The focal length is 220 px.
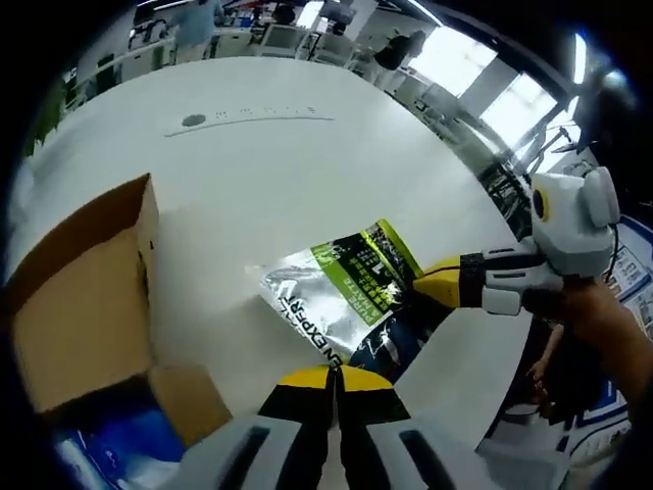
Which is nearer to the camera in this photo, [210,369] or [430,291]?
[210,369]

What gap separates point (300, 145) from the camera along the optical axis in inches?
10.24

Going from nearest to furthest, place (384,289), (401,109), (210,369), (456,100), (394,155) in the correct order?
(210,369) < (384,289) < (394,155) < (401,109) < (456,100)

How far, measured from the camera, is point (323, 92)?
399 millimetres

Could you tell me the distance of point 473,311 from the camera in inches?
9.82

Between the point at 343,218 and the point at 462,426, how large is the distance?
284mm

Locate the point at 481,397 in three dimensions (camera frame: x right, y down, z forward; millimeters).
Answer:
(189, 172, 195)

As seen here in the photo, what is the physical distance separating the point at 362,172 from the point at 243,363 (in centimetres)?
27.1

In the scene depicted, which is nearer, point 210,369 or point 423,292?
point 210,369

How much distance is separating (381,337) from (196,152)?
27.9 cm

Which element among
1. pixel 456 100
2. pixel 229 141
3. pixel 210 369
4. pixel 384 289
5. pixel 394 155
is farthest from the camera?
pixel 456 100

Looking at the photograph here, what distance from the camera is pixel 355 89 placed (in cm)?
50.2

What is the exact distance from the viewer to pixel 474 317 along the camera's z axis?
24.5cm

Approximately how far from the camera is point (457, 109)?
102.53 inches

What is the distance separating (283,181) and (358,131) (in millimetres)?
225

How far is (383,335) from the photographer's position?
14.3 centimetres

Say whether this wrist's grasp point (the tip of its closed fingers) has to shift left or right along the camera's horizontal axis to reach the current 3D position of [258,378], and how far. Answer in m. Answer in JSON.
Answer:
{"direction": "left", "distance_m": 0.053}

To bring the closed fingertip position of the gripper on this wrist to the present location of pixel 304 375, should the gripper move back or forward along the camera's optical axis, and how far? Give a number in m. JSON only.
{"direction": "back", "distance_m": 0.035}

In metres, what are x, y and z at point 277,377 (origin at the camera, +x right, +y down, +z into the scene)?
(-0.043, 0.081, 0.138)

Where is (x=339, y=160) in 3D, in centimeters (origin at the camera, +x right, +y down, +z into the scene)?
(0.4, -14.6, 27.4)

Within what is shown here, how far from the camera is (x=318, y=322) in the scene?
129mm

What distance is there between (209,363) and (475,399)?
0.292 metres

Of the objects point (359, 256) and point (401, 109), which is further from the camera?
point (401, 109)

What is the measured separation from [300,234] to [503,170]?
78.1 cm

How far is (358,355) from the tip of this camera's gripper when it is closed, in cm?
1.8

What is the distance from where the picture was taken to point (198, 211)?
0.167m

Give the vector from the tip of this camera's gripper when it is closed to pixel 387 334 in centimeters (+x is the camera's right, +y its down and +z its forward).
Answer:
(3.8, -0.2, 2.0)
